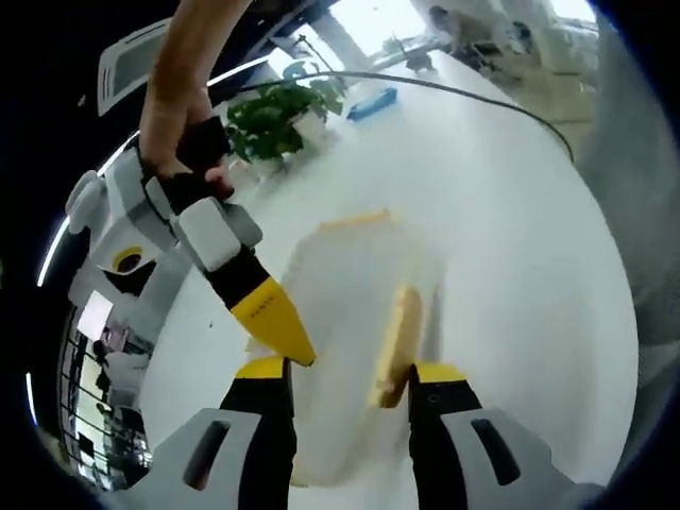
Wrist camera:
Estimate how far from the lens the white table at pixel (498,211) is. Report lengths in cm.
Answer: 17.0 centimetres
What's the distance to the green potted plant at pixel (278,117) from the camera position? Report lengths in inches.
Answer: 19.6 inches
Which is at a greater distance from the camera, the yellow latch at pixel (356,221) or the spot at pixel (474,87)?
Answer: the spot at pixel (474,87)
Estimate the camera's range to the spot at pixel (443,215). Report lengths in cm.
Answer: 20.9 centimetres
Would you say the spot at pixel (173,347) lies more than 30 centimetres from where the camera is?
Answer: yes
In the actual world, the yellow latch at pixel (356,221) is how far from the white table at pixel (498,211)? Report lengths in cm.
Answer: 17.3 centimetres
